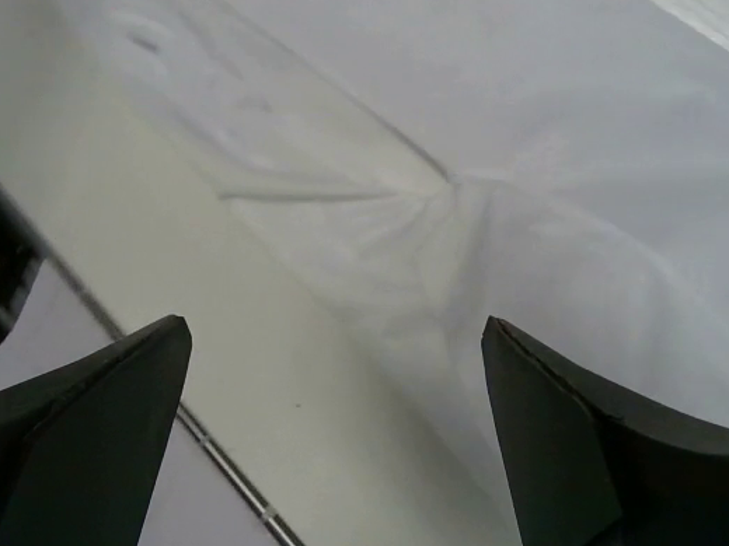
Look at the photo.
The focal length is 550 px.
Estimate the camera's range to the metal rail at pixel (x=250, y=496). Give it in mm. No need to be exact.

Approx. 356 mm

Range to pixel (x=373, y=37) in mm? No need to be exact.

Approx. 295 mm

Now determine: pixel (x=481, y=536) or pixel (x=199, y=205), which is farther from the camera?

Pixel (x=199, y=205)

How far away from the viewer does pixel (x=63, y=9) sit in mm? No need to be exact.

Approx. 395 mm

Camera-to-pixel (x=20, y=321) range in mm? No need to be exact.

Approx. 444 mm

Compared with pixel (x=384, y=291), is pixel (x=96, y=74) farther from the camera?

Yes

